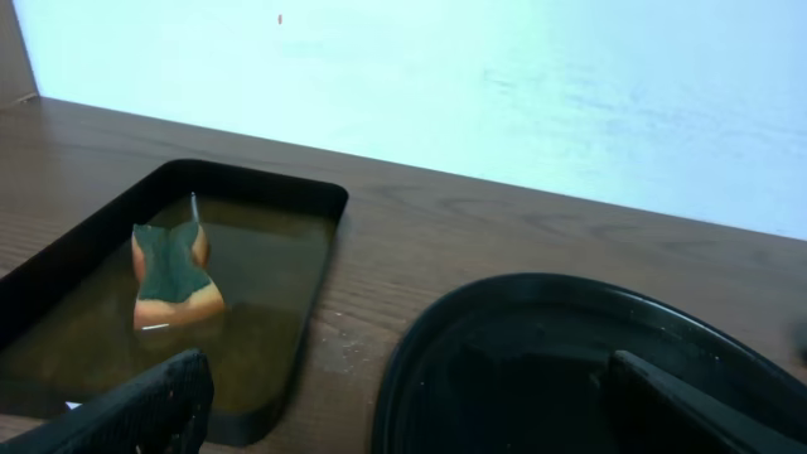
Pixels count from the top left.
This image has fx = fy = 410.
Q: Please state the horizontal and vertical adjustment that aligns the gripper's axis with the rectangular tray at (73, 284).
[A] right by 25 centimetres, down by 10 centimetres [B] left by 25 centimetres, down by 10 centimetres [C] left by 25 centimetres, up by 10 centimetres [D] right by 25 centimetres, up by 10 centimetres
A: B
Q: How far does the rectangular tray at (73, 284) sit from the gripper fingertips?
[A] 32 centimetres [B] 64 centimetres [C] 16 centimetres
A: A
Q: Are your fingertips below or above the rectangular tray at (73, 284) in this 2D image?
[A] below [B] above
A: A
